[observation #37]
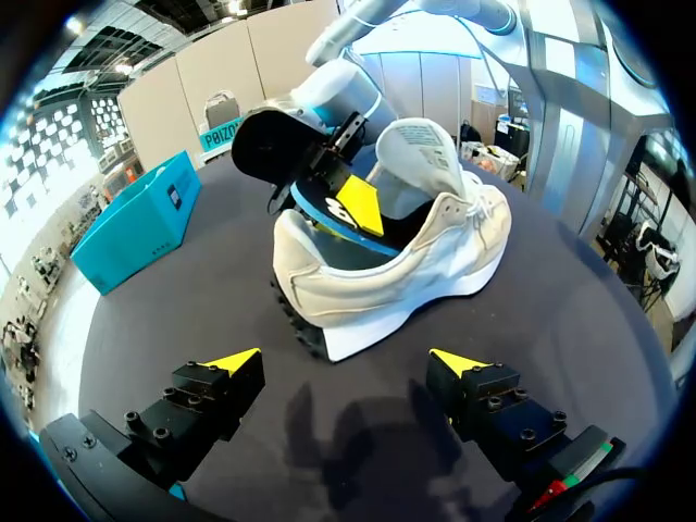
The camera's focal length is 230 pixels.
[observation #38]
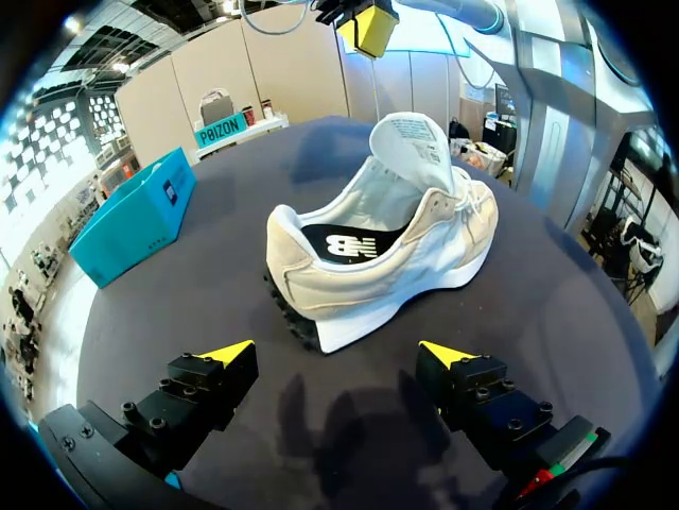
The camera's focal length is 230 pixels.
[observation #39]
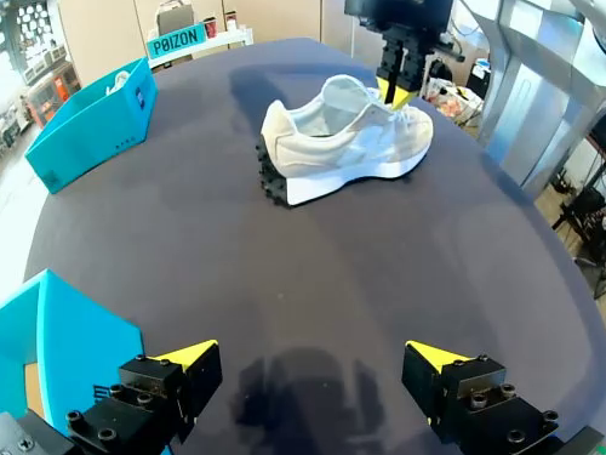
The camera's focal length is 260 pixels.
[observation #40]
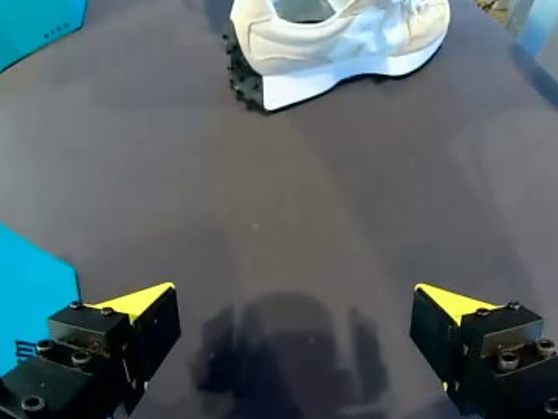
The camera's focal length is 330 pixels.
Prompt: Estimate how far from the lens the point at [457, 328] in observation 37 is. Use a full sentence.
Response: In camera coordinates, the point at [457, 328] in observation 37 has a depth of 0.193 metres.

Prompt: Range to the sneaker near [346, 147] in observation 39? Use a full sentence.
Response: The camera is separated from the sneaker near [346, 147] in observation 39 by 0.281 metres.

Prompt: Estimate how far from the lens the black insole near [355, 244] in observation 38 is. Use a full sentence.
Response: From where the picture was taken, the black insole near [355, 244] in observation 38 is about 0.182 metres away.

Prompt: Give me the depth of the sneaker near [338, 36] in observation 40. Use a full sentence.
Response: The sneaker near [338, 36] in observation 40 sits 0.255 metres from the camera.

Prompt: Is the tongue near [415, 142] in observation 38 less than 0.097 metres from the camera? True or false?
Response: false

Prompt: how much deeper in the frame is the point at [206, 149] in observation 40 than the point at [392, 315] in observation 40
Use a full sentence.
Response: Subtracting the depth of the point at [392, 315] in observation 40 from that of the point at [206, 149] in observation 40 gives 0.068 metres.

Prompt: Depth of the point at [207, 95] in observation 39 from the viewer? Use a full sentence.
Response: The range from the camera to the point at [207, 95] in observation 39 is 0.567 metres.

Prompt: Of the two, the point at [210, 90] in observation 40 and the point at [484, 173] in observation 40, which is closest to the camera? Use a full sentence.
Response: Of the point at [484, 173] in observation 40 and the point at [210, 90] in observation 40, the one nearer the lens is the point at [484, 173] in observation 40.

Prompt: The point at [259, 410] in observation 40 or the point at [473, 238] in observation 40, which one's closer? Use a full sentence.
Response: Between the point at [473, 238] in observation 40 and the point at [259, 410] in observation 40, the lens is nearest to the point at [259, 410] in observation 40.

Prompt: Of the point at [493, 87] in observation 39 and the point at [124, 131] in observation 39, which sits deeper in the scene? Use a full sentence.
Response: Between the point at [493, 87] in observation 39 and the point at [124, 131] in observation 39, the object deeper in the scene is the point at [493, 87] in observation 39.

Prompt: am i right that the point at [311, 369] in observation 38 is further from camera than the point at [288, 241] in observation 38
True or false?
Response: true

